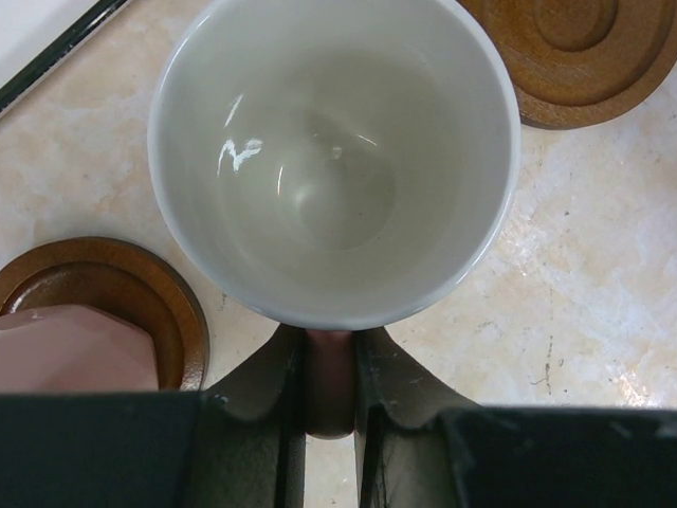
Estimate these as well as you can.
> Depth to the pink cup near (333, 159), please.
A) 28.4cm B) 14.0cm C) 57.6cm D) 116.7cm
B
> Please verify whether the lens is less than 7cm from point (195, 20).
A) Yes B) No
B
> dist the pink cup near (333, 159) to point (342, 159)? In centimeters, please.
0.3cm
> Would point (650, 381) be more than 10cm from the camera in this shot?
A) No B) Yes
B
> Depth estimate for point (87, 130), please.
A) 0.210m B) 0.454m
A
